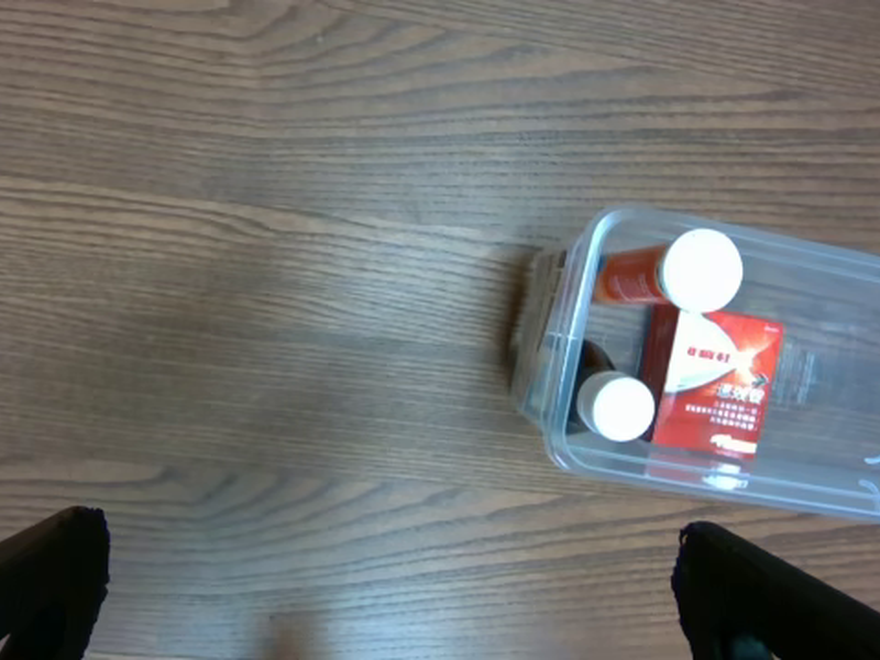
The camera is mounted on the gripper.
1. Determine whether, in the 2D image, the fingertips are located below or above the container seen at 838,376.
The fingertips appear below the container seen at 838,376 in the 2D image.
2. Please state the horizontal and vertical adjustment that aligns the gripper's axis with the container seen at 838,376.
Move 31cm right and 14cm down.
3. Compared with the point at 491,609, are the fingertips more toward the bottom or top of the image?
The fingertips are closer to the top edge than the point at 491,609.
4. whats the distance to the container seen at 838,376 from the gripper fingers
My estimate: 44cm.
